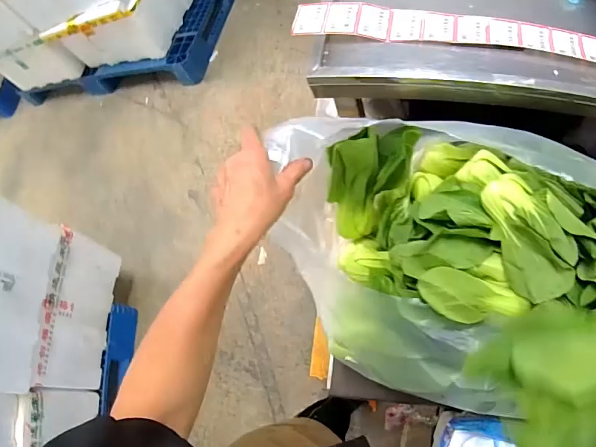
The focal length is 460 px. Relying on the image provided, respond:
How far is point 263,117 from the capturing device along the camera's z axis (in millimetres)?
1681

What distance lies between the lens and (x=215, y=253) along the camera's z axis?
39.6cm

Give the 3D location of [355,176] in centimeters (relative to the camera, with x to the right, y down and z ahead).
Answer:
(6.7, -5.7, 54.1)

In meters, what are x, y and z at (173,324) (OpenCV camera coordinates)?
(-0.109, 0.084, 0.376)

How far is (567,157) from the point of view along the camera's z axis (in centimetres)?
53.8

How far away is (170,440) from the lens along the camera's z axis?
0.29 metres

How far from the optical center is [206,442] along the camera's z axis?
1379mm

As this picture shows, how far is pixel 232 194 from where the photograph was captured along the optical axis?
0.42 metres

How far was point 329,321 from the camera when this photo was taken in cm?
55.7

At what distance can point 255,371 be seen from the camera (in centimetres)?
138.3

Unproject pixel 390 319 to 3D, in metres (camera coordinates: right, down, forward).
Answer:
(0.100, 0.105, 0.481)

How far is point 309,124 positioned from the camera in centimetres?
51.1
